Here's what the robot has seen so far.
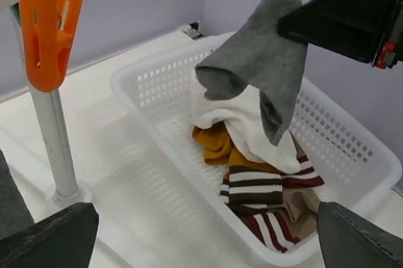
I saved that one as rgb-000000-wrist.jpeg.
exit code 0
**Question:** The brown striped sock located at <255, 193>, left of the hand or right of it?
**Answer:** Right

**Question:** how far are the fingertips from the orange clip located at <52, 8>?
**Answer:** ~9.8 centimetres

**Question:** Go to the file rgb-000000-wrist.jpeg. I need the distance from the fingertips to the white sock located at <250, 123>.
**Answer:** ~43.7 centimetres

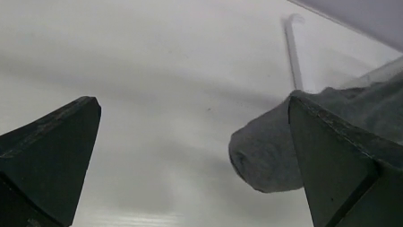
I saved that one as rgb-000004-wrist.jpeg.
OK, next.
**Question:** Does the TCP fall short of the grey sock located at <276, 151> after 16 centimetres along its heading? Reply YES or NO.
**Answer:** NO

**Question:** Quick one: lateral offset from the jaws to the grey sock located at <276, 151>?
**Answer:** Right 7.2 centimetres

